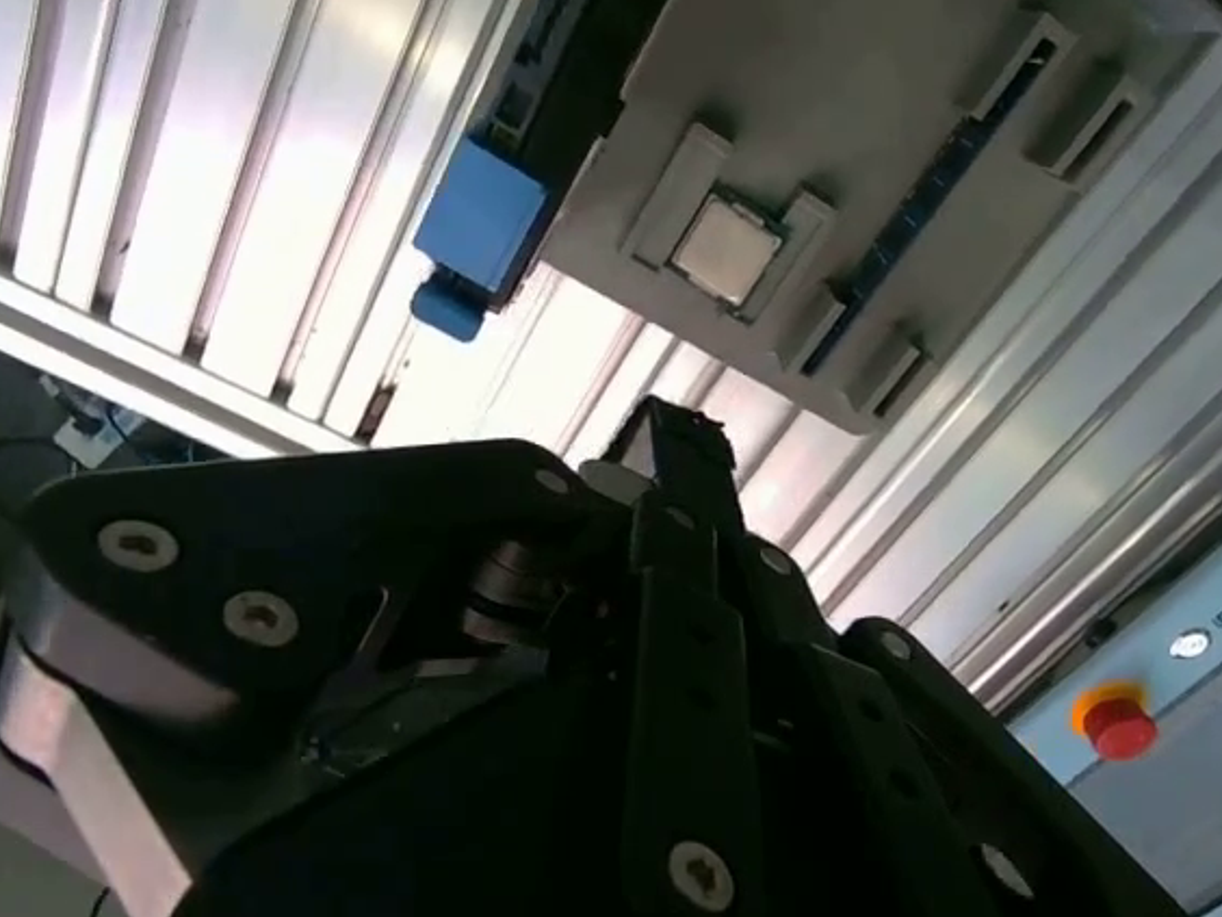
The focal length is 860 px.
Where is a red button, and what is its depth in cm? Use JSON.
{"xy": [1121, 729], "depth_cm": 39.6}
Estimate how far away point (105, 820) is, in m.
0.072
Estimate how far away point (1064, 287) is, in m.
0.348
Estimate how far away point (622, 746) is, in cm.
7.9
